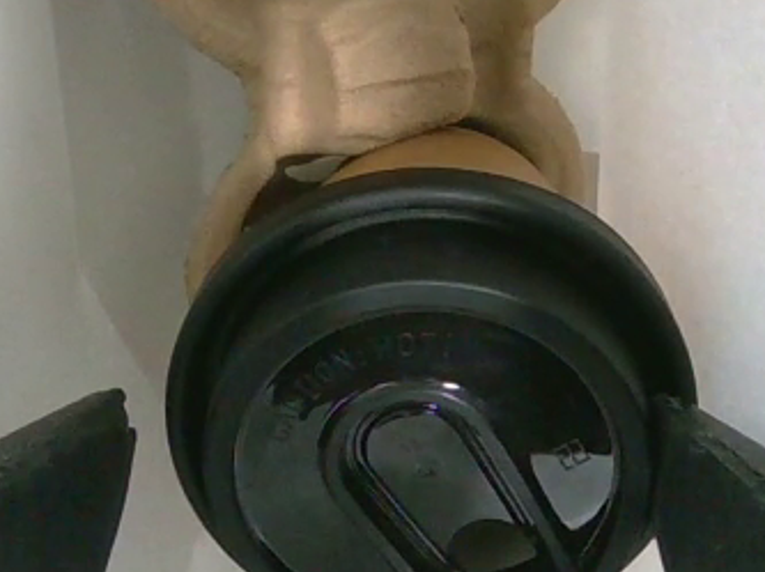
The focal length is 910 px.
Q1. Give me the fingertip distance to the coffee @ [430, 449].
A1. 25 mm.

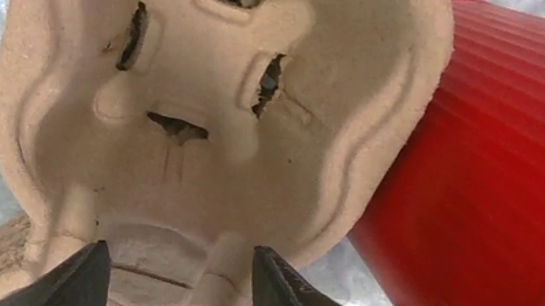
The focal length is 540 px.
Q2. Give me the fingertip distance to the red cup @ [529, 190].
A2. 86 mm.

